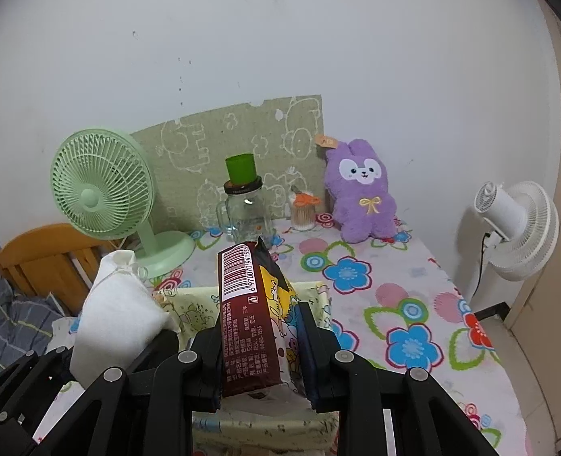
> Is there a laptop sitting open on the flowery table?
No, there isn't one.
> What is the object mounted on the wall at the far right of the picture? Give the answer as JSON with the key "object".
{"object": "white fan"}
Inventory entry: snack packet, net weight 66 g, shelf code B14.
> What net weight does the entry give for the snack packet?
66 g
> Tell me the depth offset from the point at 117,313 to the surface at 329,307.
The gap is 4.5 inches.
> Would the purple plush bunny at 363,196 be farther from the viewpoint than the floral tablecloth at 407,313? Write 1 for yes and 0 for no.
1
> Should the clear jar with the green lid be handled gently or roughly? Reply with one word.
Gently
